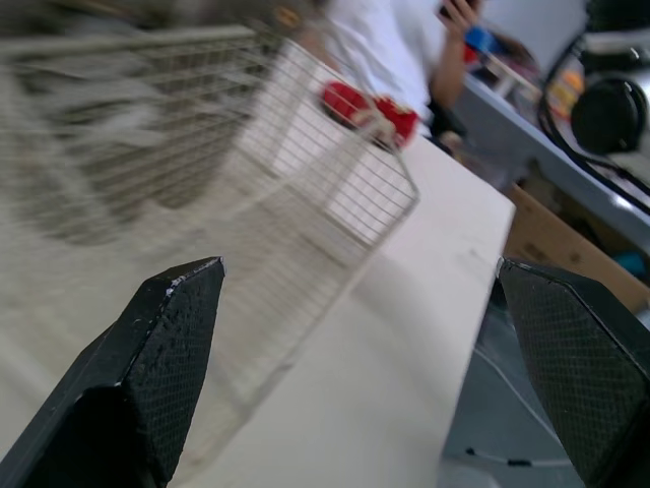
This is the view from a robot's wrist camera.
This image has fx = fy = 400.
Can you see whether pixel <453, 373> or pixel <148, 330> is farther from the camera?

Pixel <453, 373>.

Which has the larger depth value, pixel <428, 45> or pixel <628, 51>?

Pixel <428, 45>.

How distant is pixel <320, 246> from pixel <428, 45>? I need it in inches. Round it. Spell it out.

Thirty-six inches.

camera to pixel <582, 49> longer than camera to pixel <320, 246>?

No.

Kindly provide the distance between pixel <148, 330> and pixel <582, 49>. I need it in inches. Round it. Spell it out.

Fourteen inches.

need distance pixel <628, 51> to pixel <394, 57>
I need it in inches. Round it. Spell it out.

Thirty-three inches.

